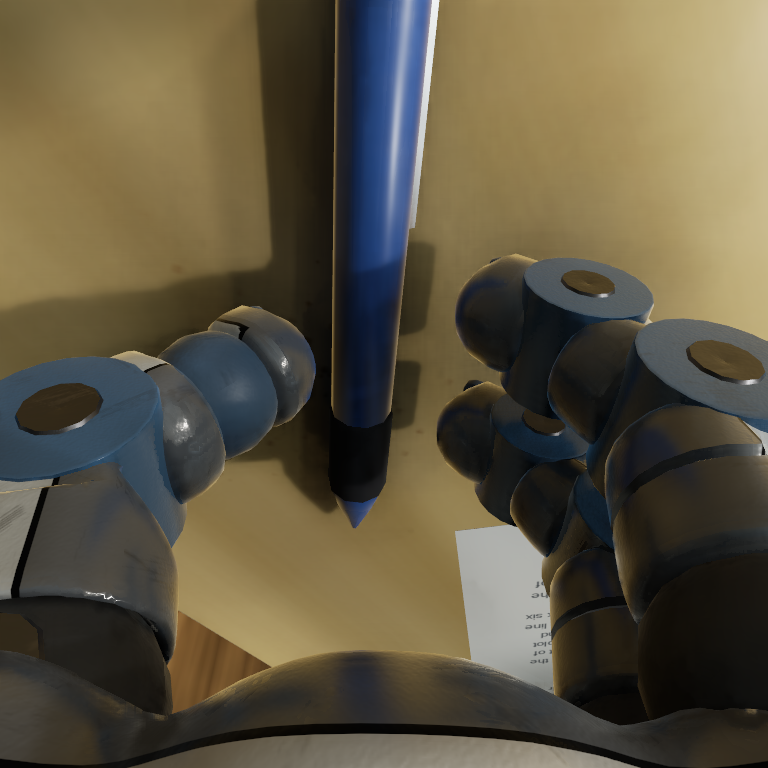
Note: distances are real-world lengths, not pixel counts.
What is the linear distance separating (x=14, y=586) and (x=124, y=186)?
0.264 feet

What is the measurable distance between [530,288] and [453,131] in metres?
0.037

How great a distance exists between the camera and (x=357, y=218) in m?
0.098

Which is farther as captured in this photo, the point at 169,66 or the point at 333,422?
the point at 333,422

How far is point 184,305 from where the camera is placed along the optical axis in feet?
0.405

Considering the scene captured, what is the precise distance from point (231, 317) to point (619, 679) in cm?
8.5

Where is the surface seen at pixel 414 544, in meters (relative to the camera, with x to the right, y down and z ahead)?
(0.010, 0.054, 0.182)

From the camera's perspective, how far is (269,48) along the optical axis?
93 mm

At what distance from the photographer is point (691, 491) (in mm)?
57

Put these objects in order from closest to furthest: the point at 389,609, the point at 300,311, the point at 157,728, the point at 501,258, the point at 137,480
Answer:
the point at 157,728, the point at 137,480, the point at 501,258, the point at 300,311, the point at 389,609

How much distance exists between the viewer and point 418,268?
11.9 centimetres

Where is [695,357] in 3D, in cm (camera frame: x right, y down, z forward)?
(4.1, -0.4, 7.2)

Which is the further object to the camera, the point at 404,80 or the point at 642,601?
the point at 404,80

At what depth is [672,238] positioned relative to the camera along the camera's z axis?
0.381 feet

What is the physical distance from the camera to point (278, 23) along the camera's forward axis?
0.091 meters

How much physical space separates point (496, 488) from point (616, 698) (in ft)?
0.151

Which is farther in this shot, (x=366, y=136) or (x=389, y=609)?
(x=389, y=609)

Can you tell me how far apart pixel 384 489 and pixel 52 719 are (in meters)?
0.127

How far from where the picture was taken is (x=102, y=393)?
8.0cm

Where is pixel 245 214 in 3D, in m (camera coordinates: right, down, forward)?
(-0.028, -0.035, 0.111)

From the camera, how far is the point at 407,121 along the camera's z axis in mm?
90

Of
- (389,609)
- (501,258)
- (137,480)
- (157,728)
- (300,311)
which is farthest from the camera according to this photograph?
(389,609)
